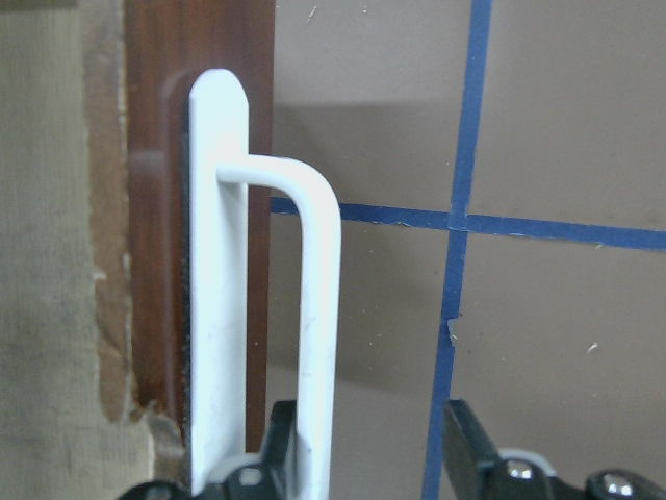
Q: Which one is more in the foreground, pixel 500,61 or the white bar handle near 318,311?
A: The white bar handle near 318,311
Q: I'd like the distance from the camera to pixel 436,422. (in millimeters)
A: 280 mm
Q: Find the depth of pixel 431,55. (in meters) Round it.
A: 0.25 m
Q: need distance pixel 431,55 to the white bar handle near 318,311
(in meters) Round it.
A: 0.17 m
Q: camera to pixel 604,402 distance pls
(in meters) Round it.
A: 0.25 m
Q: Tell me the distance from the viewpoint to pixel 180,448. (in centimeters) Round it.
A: 15 cm
